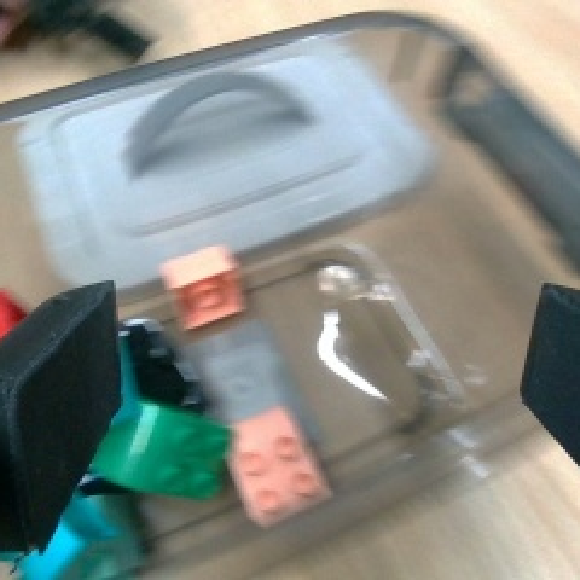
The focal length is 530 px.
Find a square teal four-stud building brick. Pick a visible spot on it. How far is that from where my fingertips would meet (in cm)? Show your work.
Where the fingertips would meet: at (311, 319), depth ≈ 11.2 cm
Square teal four-stud building brick: at (163, 453), depth ≈ 20.4 cm
Ahead = object depth − fingertip depth = 20.4 − 11.2 = 9.2 cm
Right of the fingertips ≈ -5.0 cm
Down from the fingertips ≈ 5.7 cm
Straight-line distance = √(ahead² + right² + down²) = √(9.2² + (-5.0)² + 5.7²) = 11.9 cm
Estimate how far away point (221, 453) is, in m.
0.217
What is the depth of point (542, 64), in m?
0.394
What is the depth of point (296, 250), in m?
0.302
